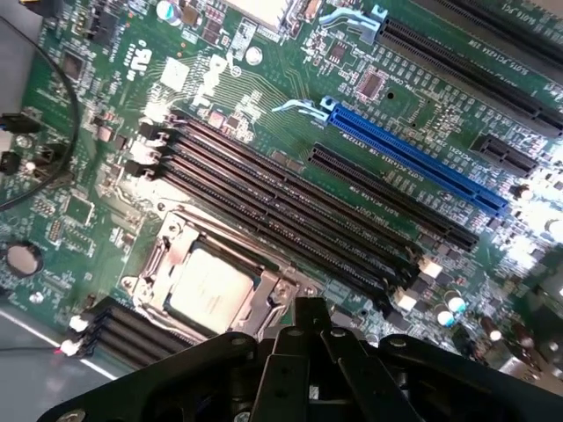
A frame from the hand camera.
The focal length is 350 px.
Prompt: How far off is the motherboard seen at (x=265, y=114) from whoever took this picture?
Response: 17cm.

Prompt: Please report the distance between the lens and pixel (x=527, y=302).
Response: 18cm.

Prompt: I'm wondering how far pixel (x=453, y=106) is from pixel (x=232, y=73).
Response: 10cm.

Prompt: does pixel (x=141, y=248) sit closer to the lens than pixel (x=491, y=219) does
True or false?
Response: False.

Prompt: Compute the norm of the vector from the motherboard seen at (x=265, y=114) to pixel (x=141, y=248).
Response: 11cm.

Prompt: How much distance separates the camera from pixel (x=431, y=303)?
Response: 18cm.

